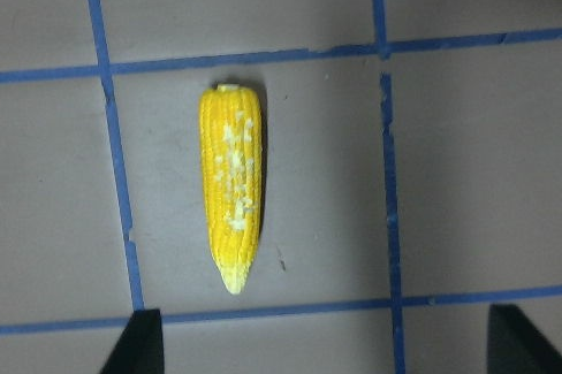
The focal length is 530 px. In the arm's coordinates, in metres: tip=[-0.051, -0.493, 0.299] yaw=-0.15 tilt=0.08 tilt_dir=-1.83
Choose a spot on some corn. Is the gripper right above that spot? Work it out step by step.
Corn: at (228, 106)
Going straight down, the gripper lands at: (296, 126)
Offset right in the picture: about -0.055 m
Offset up in the picture: about 0.024 m
Picture right, in the arm's axes = (cos(yaw), sin(yaw)) = (cos(-0.15), sin(-0.15)) = (0.989, -0.149)
Picture up, in the arm's axes = (-sin(yaw), cos(yaw)) = (0.149, 0.989)
Move = offset right * picture right + offset up * picture up = -0.055 * (0.989, -0.149) + 0.024 * (0.149, 0.989) = (-0.051, 0.032) m
New position = tip + move = (-0.051, -0.493) + (-0.051, 0.032) = (-0.102, -0.461) m
Length of the move = sqrt((-0.051)^2 + 0.032^2) = 0.060 m
Lined up (within 0.02 m)? 0.060 >= 0.02, so no
